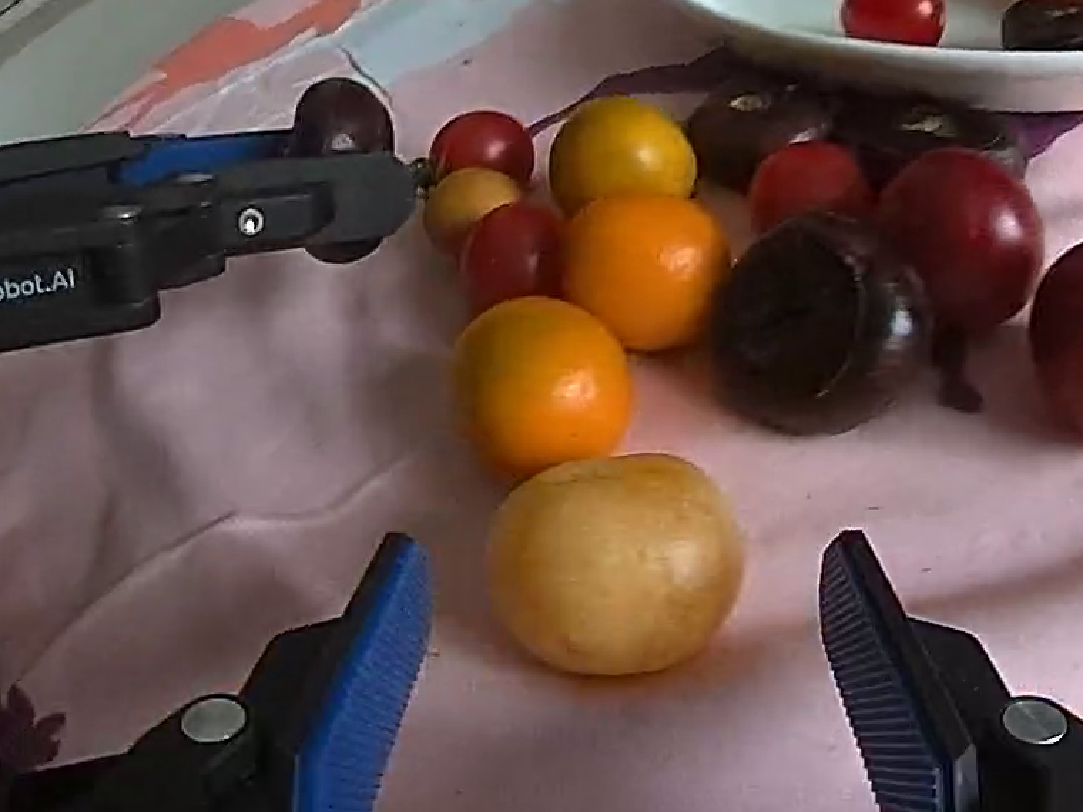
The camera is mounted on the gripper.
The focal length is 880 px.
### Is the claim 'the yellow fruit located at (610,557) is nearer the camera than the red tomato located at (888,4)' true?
yes

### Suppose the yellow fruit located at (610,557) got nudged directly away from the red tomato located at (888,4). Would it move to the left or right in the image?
left

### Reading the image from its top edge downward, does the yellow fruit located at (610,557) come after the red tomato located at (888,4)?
yes

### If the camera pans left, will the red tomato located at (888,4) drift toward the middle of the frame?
no

